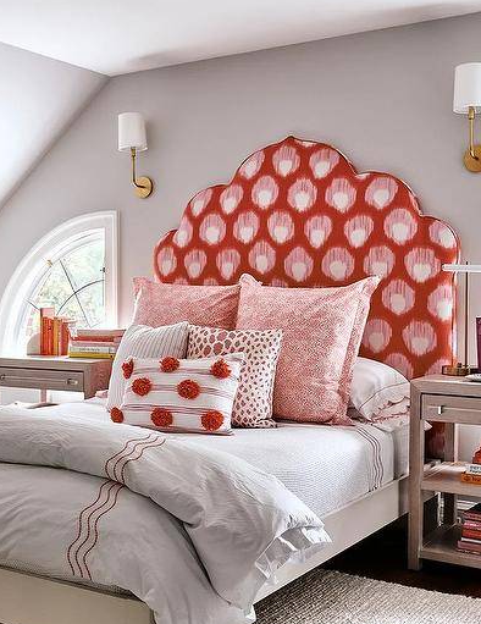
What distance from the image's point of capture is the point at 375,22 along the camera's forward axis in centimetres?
410

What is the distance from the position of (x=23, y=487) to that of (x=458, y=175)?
2525 mm

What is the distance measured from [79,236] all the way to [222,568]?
336cm

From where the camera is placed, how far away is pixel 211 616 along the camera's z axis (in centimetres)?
213

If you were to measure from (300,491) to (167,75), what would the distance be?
2.81m

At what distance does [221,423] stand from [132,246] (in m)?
1.97

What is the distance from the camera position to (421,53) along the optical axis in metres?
4.10

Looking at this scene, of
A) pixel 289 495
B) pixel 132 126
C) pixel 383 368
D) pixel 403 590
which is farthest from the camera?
pixel 132 126

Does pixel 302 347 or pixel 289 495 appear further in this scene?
pixel 302 347

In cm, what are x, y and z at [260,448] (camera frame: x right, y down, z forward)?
(7, 44, 292)

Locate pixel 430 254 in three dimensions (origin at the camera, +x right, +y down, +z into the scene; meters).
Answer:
(0.83, -0.25, 4.00)

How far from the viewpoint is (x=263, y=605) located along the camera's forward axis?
297cm

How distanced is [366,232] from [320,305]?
600 millimetres

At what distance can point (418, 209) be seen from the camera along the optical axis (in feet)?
13.3

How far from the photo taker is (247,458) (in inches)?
110

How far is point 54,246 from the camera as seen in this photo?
17.3 ft

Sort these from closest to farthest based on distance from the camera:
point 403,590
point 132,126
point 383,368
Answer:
point 403,590 < point 383,368 < point 132,126

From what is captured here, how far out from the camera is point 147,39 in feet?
14.3

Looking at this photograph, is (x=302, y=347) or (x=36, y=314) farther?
(x=36, y=314)

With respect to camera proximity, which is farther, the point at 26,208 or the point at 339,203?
the point at 26,208

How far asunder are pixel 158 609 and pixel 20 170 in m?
3.72

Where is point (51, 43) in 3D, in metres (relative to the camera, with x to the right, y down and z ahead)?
(-0.91, -1.29, 4.36)

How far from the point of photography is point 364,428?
3.49 metres
